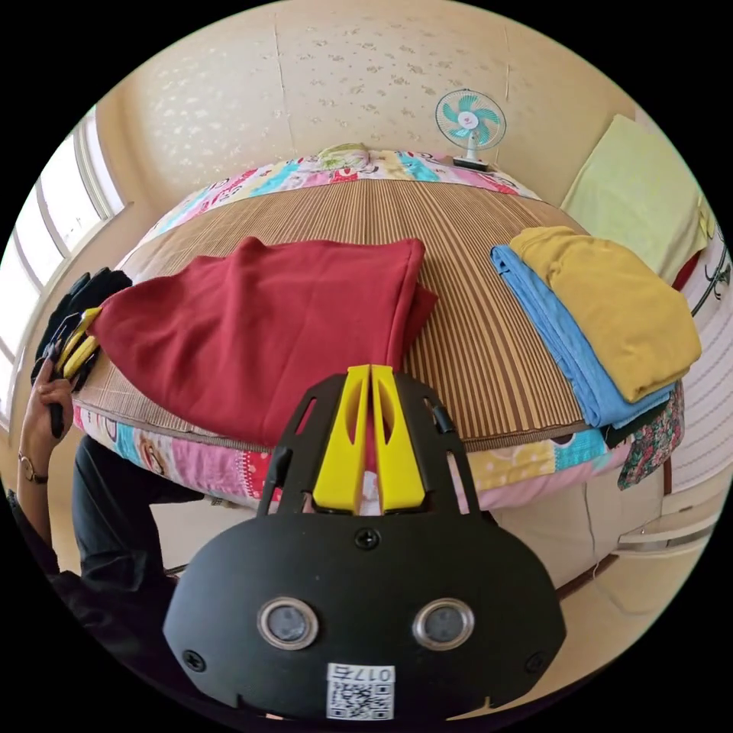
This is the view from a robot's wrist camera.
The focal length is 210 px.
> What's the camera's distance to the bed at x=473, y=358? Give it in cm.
Approximately 25.4 cm.
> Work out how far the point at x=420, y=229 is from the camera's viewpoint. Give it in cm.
41.7 cm or so.
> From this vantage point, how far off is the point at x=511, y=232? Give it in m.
Approximately 0.415 m.
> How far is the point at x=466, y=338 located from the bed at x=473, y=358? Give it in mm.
Roughly 32 mm in a straight line.
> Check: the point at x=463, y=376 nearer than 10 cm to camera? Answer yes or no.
no
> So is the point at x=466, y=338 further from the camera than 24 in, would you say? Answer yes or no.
no
